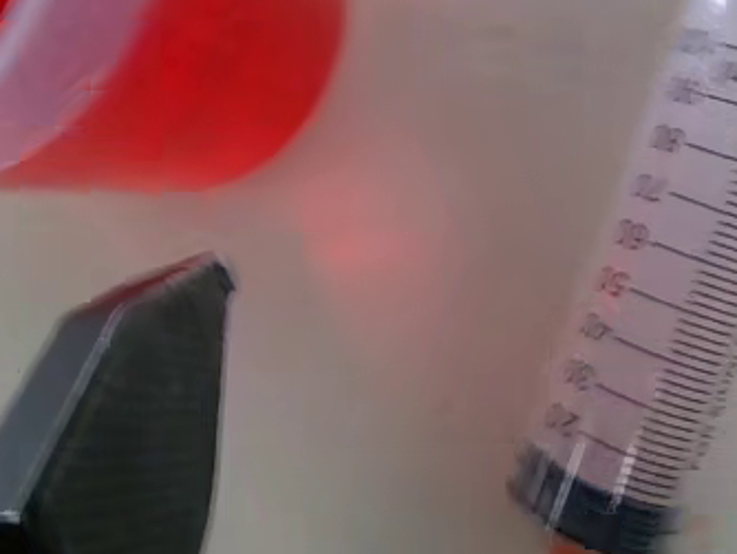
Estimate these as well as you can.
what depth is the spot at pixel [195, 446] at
Approx. 8.8 cm
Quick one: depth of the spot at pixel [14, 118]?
Approx. 12.5 cm
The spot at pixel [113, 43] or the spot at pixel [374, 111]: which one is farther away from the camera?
The spot at pixel [374, 111]
